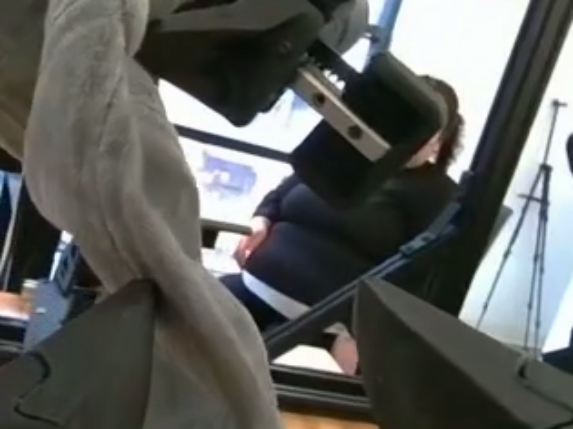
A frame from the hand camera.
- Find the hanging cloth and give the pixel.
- (182,342)
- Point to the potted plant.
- I can't tell, because I don't see any potted plant.
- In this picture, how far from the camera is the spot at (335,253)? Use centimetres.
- 156.2 cm.
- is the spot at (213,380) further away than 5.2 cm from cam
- Yes.
